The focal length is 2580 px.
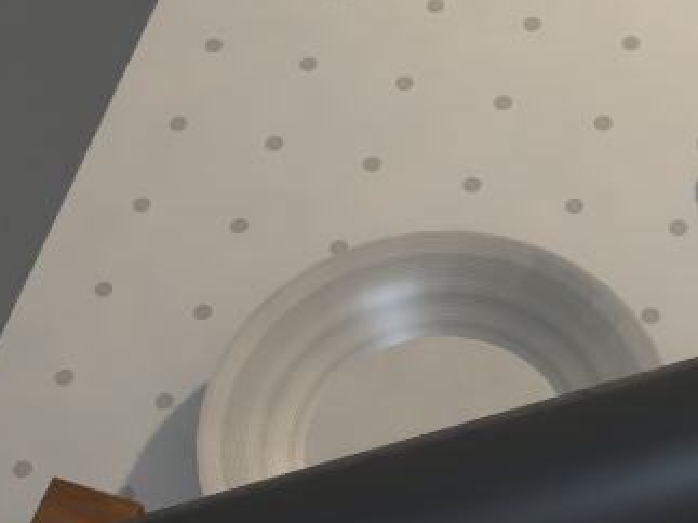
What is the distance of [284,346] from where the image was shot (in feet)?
3.486

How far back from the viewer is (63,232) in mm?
1126

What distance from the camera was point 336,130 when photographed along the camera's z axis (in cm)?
114.1

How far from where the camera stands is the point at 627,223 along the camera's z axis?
3.596ft

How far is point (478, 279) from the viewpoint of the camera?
107.1cm

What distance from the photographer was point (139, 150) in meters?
1.146

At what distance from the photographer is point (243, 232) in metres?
1.115

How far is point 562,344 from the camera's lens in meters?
1.054
